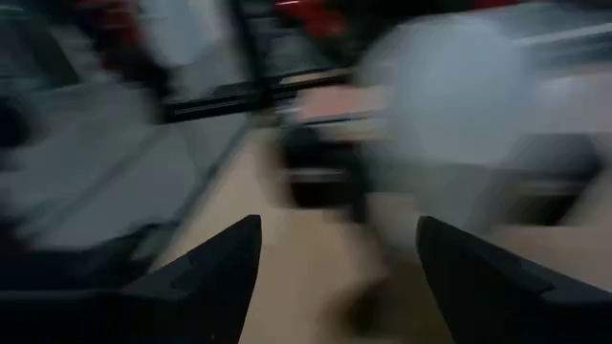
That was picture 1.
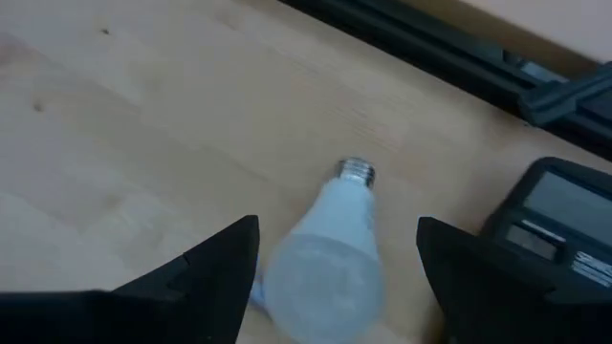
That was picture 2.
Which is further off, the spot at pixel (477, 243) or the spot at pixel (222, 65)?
The spot at pixel (222, 65) is the more distant one.
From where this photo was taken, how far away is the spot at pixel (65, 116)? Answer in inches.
The camera is 8.7in from the spot at pixel (65, 116).
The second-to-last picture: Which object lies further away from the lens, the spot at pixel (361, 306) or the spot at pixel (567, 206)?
The spot at pixel (361, 306).
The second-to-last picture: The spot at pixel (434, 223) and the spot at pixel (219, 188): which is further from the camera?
It would be the spot at pixel (219, 188).
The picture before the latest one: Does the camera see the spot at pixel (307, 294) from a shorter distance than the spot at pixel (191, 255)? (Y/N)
N
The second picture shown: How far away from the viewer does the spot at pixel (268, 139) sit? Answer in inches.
It's about 8.8in away.
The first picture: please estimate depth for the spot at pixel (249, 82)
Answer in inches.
It's about 23.3in away.
